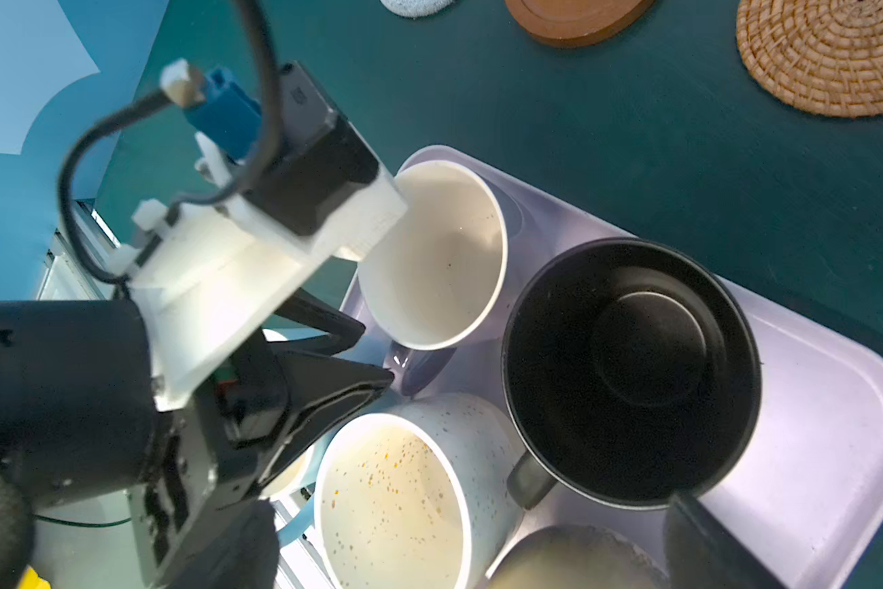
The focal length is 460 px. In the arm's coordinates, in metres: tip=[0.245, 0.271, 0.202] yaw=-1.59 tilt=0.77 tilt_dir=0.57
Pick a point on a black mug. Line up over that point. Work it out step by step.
Black mug: pixel (631, 371)
Going straight down, the gripper lands at: (605, 405)
Offset right in the picture ≈ 0.013 m
Offset up in the picture ≈ 0.016 m
Picture right, in the arm's axes = (cos(yaw), sin(yaw)) = (cos(-1.59), sin(-1.59)) = (-0.019, -1.000)
Picture up, in the arm's axes = (-sin(yaw), cos(yaw)) = (1.000, -0.019)
Move = offset right × picture right + offset up × picture up = 0.013 × (-0.019, -1.000) + 0.016 × (1.000, -0.019) = (0.016, -0.013) m
Target = tip + move = (0.245, 0.271) + (0.016, -0.013) = (0.261, 0.258) m
Distance to move = √(0.016² + (-0.013)²) = 0.021 m
Lined up already (within 0.02 m)? 0.021 ≥ 0.02, so no
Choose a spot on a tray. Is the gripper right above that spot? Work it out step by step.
Tray: pixel (828, 422)
Going straight down, the gripper lands at: (605, 405)
Offset right in the picture ≈ 0.098 m
Offset up in the picture ≈ -0.003 m
Picture right, in the arm's axes = (cos(yaw), sin(yaw)) = (cos(-1.59), sin(-1.59)) = (-0.019, -1.000)
Picture up, in the arm's axes = (-sin(yaw), cos(yaw)) = (1.000, -0.019)
Move = offset right × picture right + offset up × picture up = 0.098 × (-0.019, -1.000) + (-0.003) × (1.000, -0.019) = (-0.005, -0.098) m
Target = tip + move = (0.245, 0.271) + (-0.005, -0.098) = (0.240, 0.173) m
Distance to move = √((-0.005)² + (-0.098)²) = 0.098 m
Lined up (within 0.02 m)? 0.098 ≥ 0.02, so no
